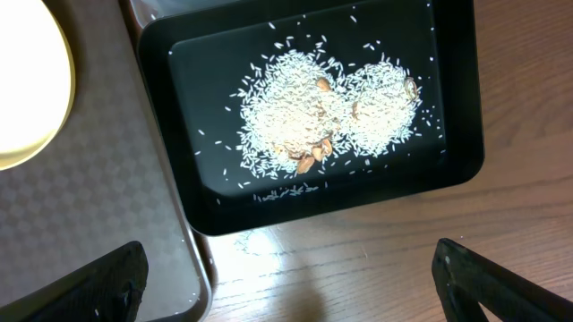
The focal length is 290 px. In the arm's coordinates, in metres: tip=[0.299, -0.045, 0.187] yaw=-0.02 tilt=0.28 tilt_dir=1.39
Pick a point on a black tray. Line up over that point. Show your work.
Black tray: at (206, 134)
Going straight down, the gripper lands at: (275, 164)
Gap right in the picture ≈ -0.068 m
Gap up in the picture ≈ 0.029 m
Picture right, in the arm's axes = (cos(yaw), sin(yaw)) = (cos(-0.02), sin(-0.02)) = (1.000, -0.020)
Picture up, in the arm's axes = (-sin(yaw), cos(yaw)) = (0.020, 1.000)
Move = gap right * picture right + gap up * picture up = -0.068 * (1.000, -0.020) + 0.029 * (0.020, 1.000) = (-0.067, 0.030) m
New position = tip + move = (0.299, -0.045) + (-0.067, 0.030) = (0.232, -0.015) m
Distance to move = sqrt((-0.067)^2 + 0.030^2) = 0.073 m
Lined up to begin with (within 0.02 m)? 0.073 >= 0.02, so no
